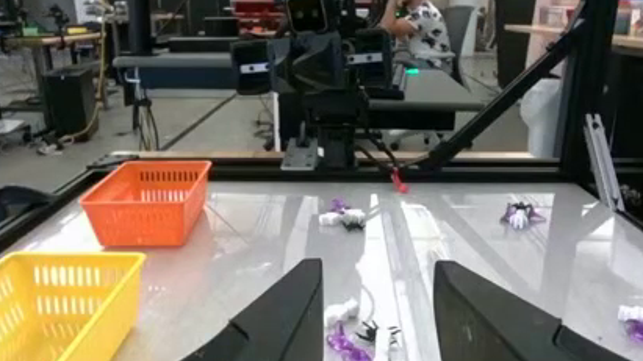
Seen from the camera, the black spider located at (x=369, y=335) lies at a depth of 15.2 inches.
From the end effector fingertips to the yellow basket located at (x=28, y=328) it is 15.4 inches.
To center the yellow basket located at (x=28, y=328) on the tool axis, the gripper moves 9.9 inches left and 7.1 inches down.
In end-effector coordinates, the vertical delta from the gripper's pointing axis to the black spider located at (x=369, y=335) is 7.0 inches down.
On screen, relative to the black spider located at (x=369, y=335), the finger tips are higher.
